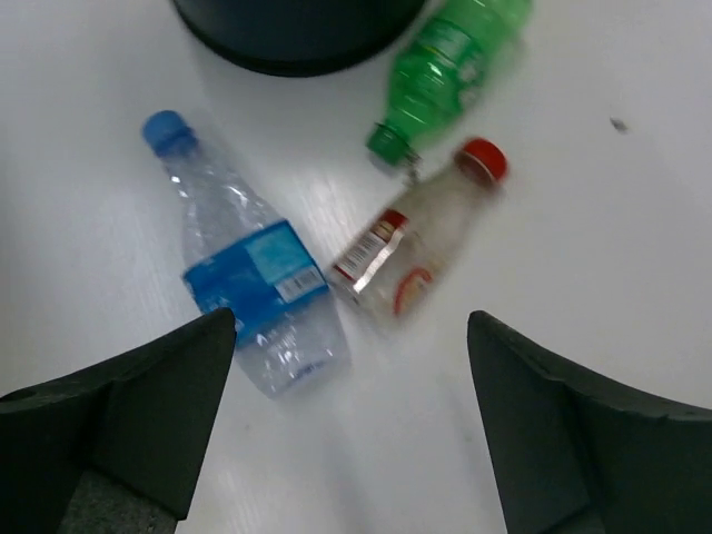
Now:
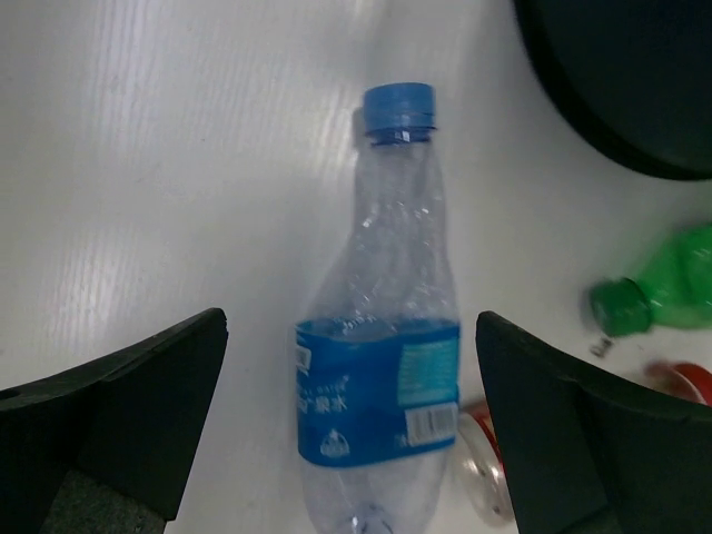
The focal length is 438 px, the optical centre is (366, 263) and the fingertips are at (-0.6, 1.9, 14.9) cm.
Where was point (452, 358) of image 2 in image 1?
[291, 240]
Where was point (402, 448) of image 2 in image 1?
[281, 307]
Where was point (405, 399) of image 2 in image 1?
[271, 279]
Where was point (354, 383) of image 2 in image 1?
[228, 285]
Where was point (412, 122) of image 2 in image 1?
[170, 131]
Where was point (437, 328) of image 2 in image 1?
[265, 227]
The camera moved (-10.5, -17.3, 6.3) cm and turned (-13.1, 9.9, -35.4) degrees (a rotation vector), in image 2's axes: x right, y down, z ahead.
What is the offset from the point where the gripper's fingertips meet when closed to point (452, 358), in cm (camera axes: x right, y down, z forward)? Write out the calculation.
In image 1: (291, 240)
Lens distortion: small
With the camera's turn undone = (291, 240) rotated by (13.1, -9.9, 35.4) degrees = (271, 72)
Parallax in y = 72 − 358 = -286 px
Pixels from centre = 72 − 263 = -191 px
Depth = (focal length × move down − pixels from centre × move ahead) ÷ parallax = (438 × (-17.3) − (-191) × 6.3) ÷ (-286) = (-7577.4 − (-1203.3)) ÷ (-286) = -6374.1 ÷ (-286) = 22.3 cm
Right of the camera = (x − centre x) × depth ÷ focal length = (452 − 366) × 22.3 ÷ 438 = 4.4 cm
Down from the camera = (y − centre y) × depth ÷ focal length = (358 − 263) × 22.3 ÷ 438 = 4.8 cm
From the fingertips = (right, down, depth) − fingertips = (4.4, 4.8, 22.3) − (-0.6, 1.9, 14.9) = (5.0, 2.9, 7.4) cm
Between the fingers? no
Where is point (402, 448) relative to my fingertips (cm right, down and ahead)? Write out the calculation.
In image 1: (281, 307)
Lens distortion: small
With the camera's turn undone = (281, 307) rotated by (13.1, -9.9, 35.4) degrees = (222, 127)
Parallax in y = 127 − 448 = -321 px
Pixels from centre = 127 − 263 = -136 px
Depth = (focal length × move down − pixels from centre × move ahead) ÷ parallax = (438 × (-17.3) − (-136) × 6.3) ÷ (-321) = (-7577.4 − (-856.8)) ÷ (-321) = -6720.6 ÷ (-321) = 20.9 cm
Right of the camera = (x − centre x) × depth ÷ focal length = (402 − 366) × 20.9 ÷ 438 = 1.7 cm
Down from the camera = (y − centre y) × depth ÷ focal length = (448 − 263) × 20.9 ÷ 438 = 8.8 cm
From the fingertips = (right, down, depth) − fingertips = (1.7, 8.8, 20.9) − (-0.6, 1.9, 14.9) = (2.3, 6.9, 6.0) cm
Between the fingers? no
